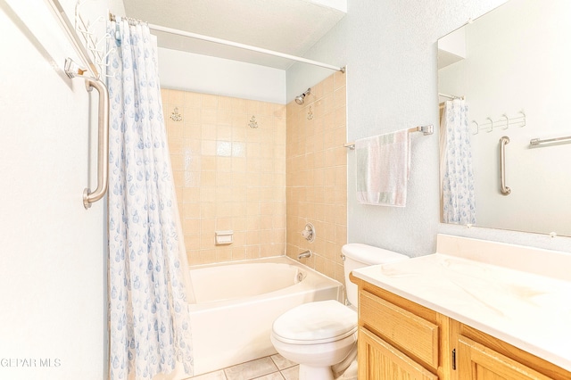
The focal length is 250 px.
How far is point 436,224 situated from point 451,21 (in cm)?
95

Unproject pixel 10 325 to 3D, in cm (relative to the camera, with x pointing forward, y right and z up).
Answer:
(40, -43, -21)

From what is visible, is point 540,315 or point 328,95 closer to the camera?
point 540,315

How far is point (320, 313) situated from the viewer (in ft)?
4.54

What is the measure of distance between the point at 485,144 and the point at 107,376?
6.74ft

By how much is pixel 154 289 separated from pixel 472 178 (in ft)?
5.21

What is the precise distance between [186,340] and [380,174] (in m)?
1.39

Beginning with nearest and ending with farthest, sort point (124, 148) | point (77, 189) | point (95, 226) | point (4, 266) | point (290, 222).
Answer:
point (4, 266)
point (77, 189)
point (95, 226)
point (124, 148)
point (290, 222)

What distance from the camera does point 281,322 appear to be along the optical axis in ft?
4.23

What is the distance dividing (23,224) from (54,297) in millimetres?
242

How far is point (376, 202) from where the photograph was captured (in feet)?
4.90

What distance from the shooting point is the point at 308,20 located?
1.96 m

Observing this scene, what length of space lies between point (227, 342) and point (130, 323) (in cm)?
59

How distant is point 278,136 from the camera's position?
2.76 m

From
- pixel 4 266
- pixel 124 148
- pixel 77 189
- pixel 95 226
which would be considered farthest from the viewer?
pixel 124 148

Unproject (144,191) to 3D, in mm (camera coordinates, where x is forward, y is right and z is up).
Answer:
(1247, -689, -7)

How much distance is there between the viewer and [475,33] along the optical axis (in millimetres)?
1084

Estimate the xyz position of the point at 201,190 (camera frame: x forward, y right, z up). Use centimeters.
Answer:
(243, -81, 0)

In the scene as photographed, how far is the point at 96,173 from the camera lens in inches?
41.5

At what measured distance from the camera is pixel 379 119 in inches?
62.1

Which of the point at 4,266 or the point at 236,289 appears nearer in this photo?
the point at 4,266

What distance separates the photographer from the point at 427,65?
4.21 feet
